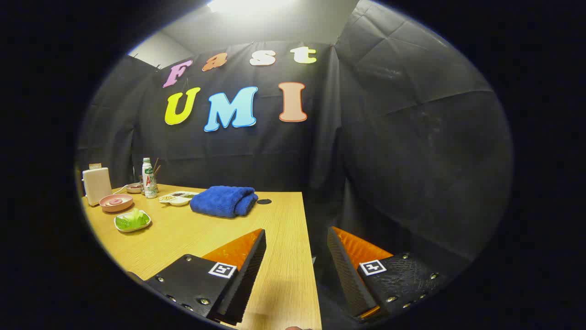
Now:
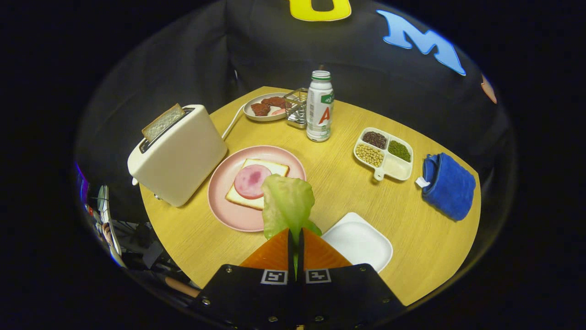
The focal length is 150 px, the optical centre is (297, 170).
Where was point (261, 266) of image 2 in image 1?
on the gripper
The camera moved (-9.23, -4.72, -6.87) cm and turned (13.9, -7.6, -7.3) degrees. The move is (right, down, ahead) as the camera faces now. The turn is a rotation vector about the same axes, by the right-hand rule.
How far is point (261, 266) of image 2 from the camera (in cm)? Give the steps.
In image 1: it moves with the camera, so can't triangulate
Depth by eye ≈ 7.4 cm
